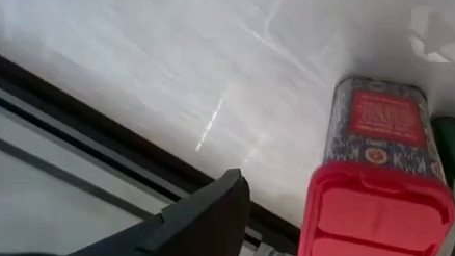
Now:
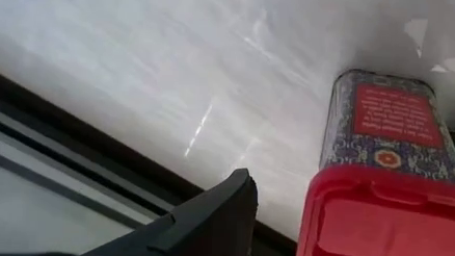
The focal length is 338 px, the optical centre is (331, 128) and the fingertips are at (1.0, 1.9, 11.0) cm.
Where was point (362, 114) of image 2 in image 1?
[357, 118]
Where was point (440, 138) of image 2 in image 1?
[423, 138]
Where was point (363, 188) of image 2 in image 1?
[354, 180]
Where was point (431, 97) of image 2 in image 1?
[421, 101]
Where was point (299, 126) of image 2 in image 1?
[306, 124]
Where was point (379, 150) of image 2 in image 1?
[369, 148]
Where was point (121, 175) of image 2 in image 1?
[142, 166]
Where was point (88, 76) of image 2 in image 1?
[111, 75]
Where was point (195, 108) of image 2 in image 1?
[208, 106]
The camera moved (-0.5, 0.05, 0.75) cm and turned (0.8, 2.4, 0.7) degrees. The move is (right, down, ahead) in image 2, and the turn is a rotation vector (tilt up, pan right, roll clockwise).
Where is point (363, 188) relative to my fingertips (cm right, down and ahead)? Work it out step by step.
In image 1: (354, 180)
Lens distortion: small
Corrected for the turn = (354, 180) rotated by (-0.8, -2.4, -0.7) degrees = (341, 185)
Disparity in x = 341 - 363 = -22 px
Pixels from centre = 341 - 331 = 10 px
Depth = (focal length * move right - pixels from centre * move ahead) / disparity = (338 * (-0.5) - 10 * 0.75) / (-22) = (-169 - 7.5) / (-22) = -176.5 / (-22) = 8.0 cm
Right of the camera = (x - centre x) * depth / focal length = (363 - 331) * 8.0 / 338 = 0.8 cm
Down from the camera = (y - centre y) * depth / focal length = (188 - 128) * 8.0 / 338 = 1.4 cm
From the fingertips = (right, down, depth) - fingertips = (0.8, 1.4, 8.0) - (1.0, 1.9, 11.0) = (-0.2, -0.5, -3.0) cm
Is that point where the fingertips would close? maybe
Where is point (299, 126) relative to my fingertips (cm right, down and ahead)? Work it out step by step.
In image 1: (306, 124)
Lens distortion: small
Corrected for the turn = (306, 124) rotated by (-0.8, -2.4, -0.7) degrees = (292, 129)
Disparity in x = 292 - 299 = -7 px, too small to triangulate
Depth by eye: about 17.0 cm
Right of the camera = (x - centre x) * depth / focal length = (299 - 331) * 17.0 / 338 = -1.6 cm
Down from the camera = (y - centre y) * depth / focal length = (126 - 128) * 17.0 / 338 = -0.1 cm
From the fingertips = (right, down, depth) - fingertips = (-1.6, -0.1, 17.0) - (1.0, 1.9, 11.0) = (-2.6, -2.0, 6.0) cm
Is that point where the fingertips would close? no
